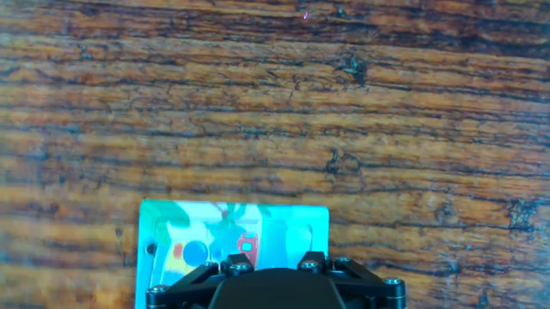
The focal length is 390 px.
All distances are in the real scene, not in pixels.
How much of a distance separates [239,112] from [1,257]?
0.728ft

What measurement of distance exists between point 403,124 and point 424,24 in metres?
0.083

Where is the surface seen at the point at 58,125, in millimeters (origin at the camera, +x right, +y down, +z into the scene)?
(-175, -27, 310)

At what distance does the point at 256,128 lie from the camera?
0.311 metres

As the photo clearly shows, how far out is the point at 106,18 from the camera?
1.028ft

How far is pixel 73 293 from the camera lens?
30.7 centimetres

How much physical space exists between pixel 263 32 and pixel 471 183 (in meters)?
0.205

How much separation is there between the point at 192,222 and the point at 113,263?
0.234 feet

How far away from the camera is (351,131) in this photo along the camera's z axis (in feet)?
1.021

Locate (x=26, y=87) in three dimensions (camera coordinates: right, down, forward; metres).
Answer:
(-0.202, -0.058, 0.311)

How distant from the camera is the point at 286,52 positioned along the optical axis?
1.028ft

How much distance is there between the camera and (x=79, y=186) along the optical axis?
309mm

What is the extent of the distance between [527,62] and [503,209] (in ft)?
0.394

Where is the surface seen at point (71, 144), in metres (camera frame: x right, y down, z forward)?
(-0.164, -0.012, 0.310)

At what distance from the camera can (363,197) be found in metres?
0.309

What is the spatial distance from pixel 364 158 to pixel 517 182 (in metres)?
0.123

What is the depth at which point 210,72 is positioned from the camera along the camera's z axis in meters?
0.312

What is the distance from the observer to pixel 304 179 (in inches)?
12.20
